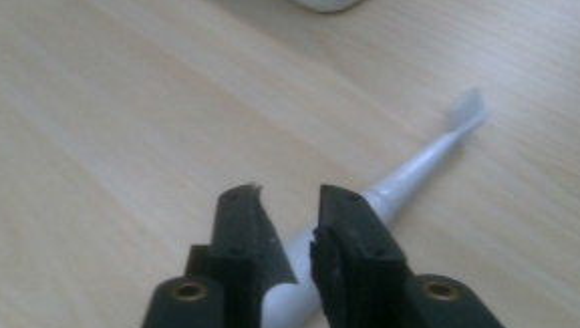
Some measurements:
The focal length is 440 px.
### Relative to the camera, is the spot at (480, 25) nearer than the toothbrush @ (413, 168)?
Nope.

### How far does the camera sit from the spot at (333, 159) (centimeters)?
Approximately 21.0 cm.

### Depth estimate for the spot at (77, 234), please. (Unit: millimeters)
Approximately 174 mm.

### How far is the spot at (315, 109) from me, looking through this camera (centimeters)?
Approximately 22.8 cm.

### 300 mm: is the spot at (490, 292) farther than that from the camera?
Nope.

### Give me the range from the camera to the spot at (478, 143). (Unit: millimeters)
Approximately 224 mm.

